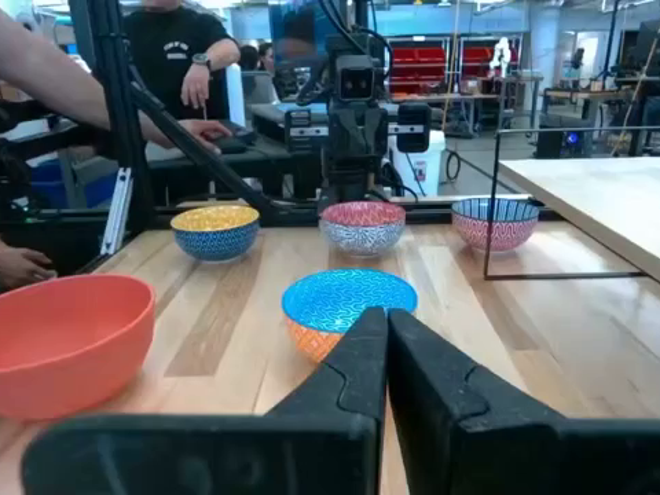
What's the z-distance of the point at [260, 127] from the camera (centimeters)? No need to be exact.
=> 130 cm
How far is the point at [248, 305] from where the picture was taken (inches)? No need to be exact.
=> 20 in
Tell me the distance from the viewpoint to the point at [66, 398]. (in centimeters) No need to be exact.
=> 31 cm
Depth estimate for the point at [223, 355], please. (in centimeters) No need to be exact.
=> 42 cm
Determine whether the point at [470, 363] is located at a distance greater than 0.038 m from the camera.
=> Yes
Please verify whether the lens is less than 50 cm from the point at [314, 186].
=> No
